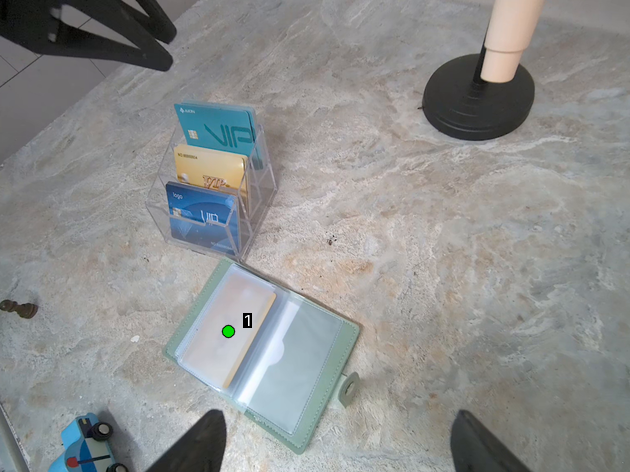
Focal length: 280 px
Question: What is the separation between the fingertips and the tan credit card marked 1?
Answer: 18.4cm

